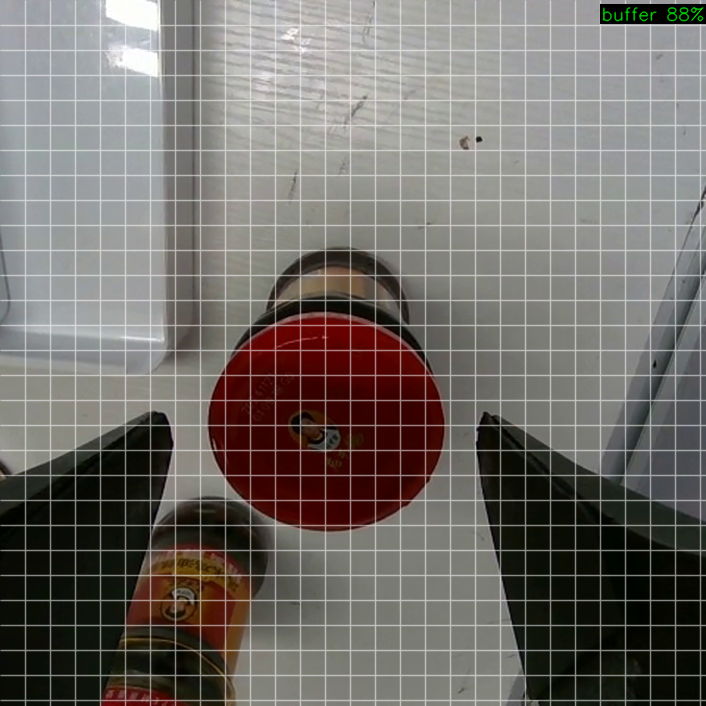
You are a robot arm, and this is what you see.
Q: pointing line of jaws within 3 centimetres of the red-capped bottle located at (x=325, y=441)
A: yes
